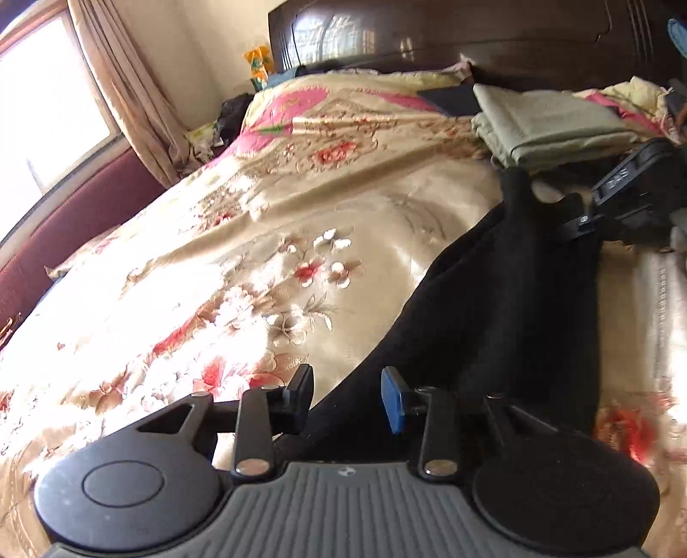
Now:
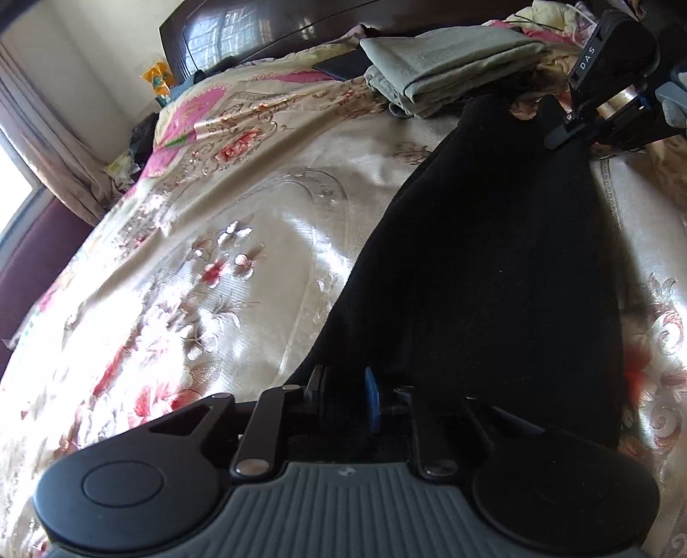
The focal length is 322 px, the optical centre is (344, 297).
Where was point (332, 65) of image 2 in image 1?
[439, 98]
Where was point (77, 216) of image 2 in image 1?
[149, 172]
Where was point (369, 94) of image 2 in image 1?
[472, 138]
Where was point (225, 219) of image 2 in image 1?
[322, 223]
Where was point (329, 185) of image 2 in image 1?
[430, 221]
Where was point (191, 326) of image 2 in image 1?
[279, 316]
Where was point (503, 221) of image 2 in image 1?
[575, 298]
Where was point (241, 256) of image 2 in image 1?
[339, 265]
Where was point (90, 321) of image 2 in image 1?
[158, 279]
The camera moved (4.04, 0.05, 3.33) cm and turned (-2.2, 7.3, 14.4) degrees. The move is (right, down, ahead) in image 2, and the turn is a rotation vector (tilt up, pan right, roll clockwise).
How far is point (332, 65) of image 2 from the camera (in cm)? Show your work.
Match in image 1: (439, 98)
Lens distortion: too large to triangulate
Depth ≈ 58.5 cm
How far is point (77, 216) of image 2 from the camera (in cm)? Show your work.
Match in image 1: (149, 172)
Lens distortion: too large to triangulate
Depth ≈ 143.2 cm
